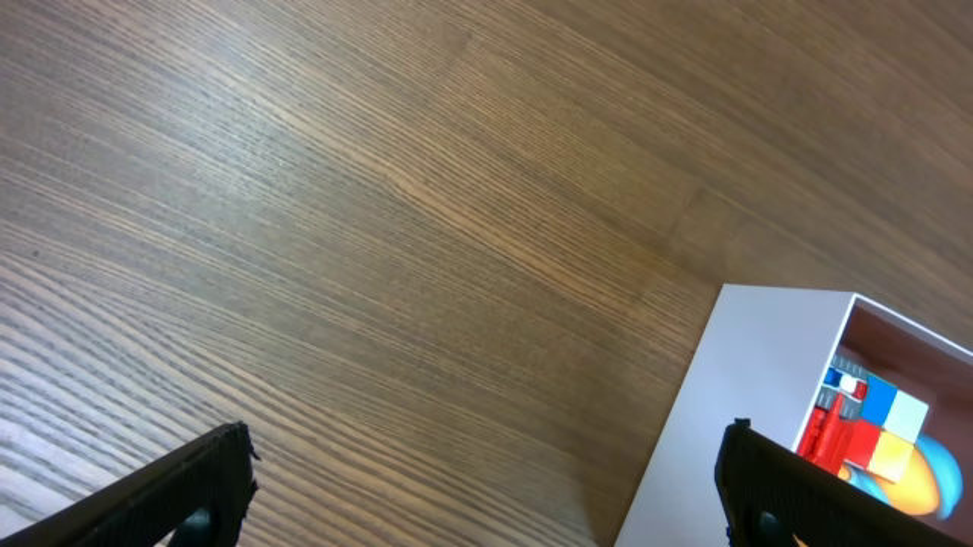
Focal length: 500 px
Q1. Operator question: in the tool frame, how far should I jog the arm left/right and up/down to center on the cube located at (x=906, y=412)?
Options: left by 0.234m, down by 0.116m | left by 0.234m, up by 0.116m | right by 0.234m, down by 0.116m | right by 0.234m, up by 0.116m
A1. right by 0.234m, down by 0.116m

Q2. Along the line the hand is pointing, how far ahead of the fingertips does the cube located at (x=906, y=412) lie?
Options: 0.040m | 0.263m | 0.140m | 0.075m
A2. 0.140m

